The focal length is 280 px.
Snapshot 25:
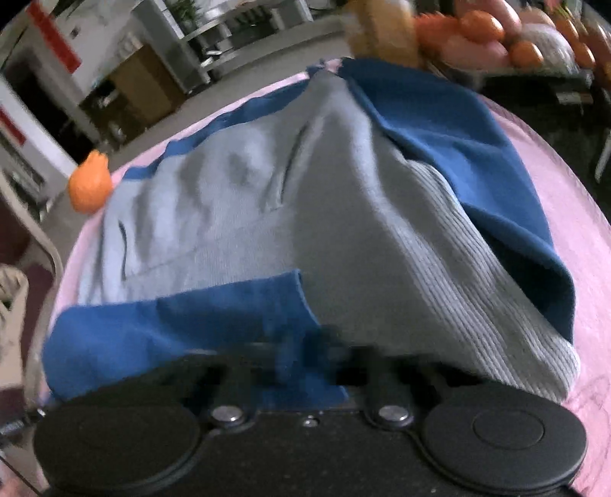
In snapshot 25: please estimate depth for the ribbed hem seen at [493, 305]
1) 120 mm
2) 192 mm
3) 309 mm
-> 1) 120 mm
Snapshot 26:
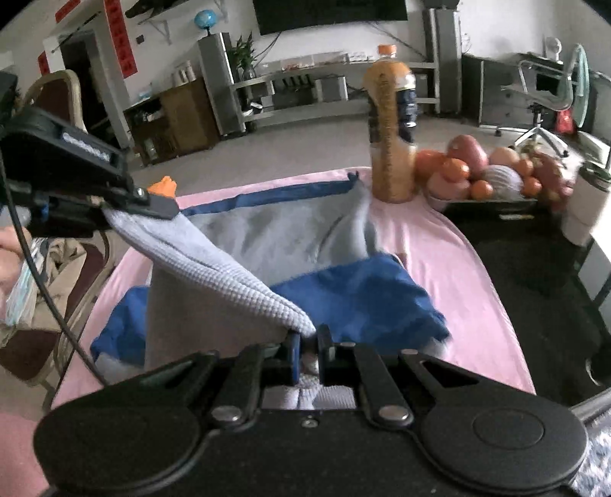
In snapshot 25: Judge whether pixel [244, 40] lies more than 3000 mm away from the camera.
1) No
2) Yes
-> 1) No
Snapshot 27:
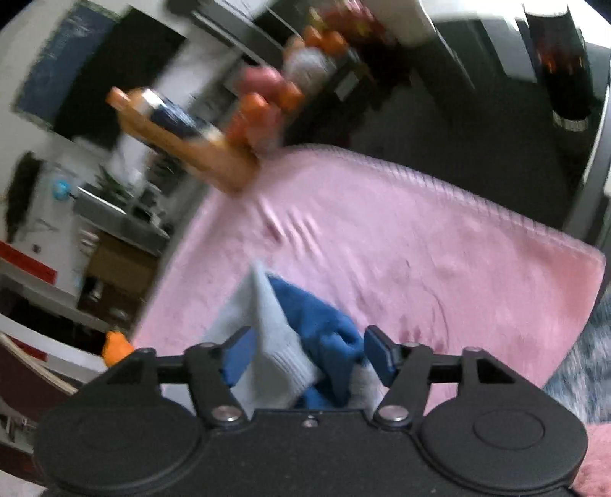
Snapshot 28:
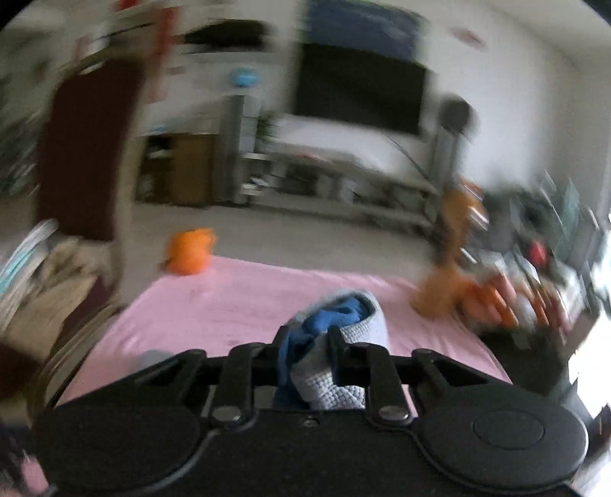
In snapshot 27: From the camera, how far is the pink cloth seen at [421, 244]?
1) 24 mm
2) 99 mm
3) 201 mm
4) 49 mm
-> 3) 201 mm
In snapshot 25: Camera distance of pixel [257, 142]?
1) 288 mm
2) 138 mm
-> 1) 288 mm
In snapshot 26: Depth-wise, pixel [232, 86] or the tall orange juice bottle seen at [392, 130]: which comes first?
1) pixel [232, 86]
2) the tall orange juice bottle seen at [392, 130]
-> 2) the tall orange juice bottle seen at [392, 130]
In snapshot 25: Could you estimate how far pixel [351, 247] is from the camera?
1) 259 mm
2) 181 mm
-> 2) 181 mm
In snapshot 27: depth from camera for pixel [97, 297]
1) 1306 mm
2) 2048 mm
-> 2) 2048 mm
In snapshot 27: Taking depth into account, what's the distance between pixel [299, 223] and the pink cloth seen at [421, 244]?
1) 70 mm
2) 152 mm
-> 2) 152 mm
